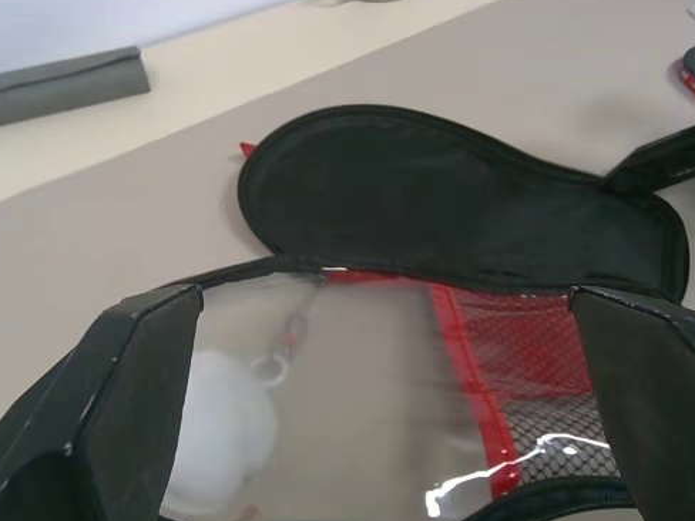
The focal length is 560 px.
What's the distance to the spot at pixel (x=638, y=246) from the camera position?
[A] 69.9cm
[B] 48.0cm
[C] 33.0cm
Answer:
[C] 33.0cm
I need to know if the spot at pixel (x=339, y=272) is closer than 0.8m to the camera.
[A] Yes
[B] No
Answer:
[A] Yes
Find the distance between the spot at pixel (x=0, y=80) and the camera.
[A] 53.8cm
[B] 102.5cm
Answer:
[A] 53.8cm
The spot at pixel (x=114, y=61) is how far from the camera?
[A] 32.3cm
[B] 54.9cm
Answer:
[B] 54.9cm
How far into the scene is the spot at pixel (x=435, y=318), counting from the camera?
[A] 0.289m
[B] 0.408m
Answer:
[A] 0.289m
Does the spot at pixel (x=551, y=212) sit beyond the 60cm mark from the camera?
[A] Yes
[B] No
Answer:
[B] No
